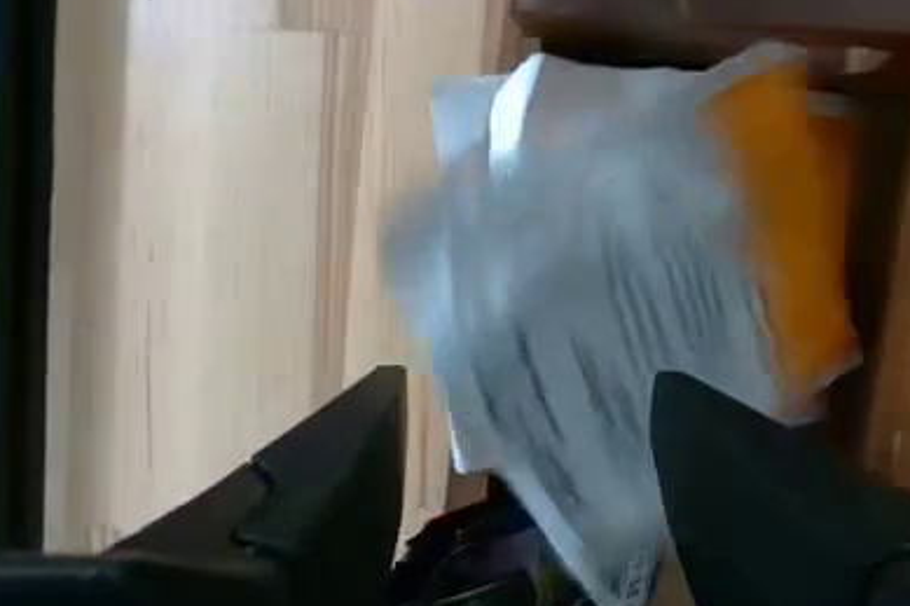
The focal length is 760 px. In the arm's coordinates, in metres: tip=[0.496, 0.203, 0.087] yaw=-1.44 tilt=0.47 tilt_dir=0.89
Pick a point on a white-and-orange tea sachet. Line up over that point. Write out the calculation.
White-and-orange tea sachet: at (623, 295)
Spot straight below the gripper: (546, 411)
Gap right in the image ≈ 0.011 m
Gap up in the image ≈ 0.017 m
Image right, in the arm's axes = (cos(yaw), sin(yaw)) = (cos(-1.44), sin(-1.44)) = (0.130, -0.991)
Image up, in the arm's axes = (-sin(yaw), cos(yaw)) = (0.991, 0.130)
Move = gap right * image right + gap up * image up = 0.011 * (0.130, -0.991) + 0.017 * (0.991, 0.130) = (0.018, -0.009) m
Goal = tip + move = (0.496, 0.203) + (0.018, -0.009) = (0.514, 0.194) m
Length of the move = sqrt(0.018^2 + (-0.009)^2) = 0.02012 m
Already lined up (within 0.02 m)? 0.02012 >= 0.02, so no
